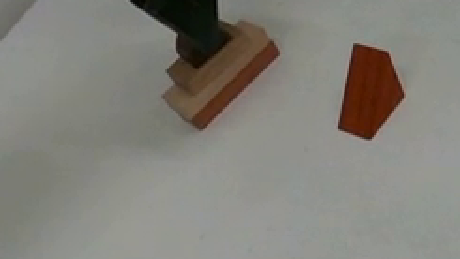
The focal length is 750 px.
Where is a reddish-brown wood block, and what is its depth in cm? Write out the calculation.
Position in the image: (372, 96)
Edge pixels: (365, 137), (382, 50)
Size in the image = √((382 − 365)² + (137 − 50)²) = 89 px
True size ≈ 5.7 cm
Distance from the camera = focal length × true size ÷ size in the image = 750 × 5.7 ÷ 89 = 48.0 cm
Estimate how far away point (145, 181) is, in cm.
56.8
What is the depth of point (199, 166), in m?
0.55
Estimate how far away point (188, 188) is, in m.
0.54
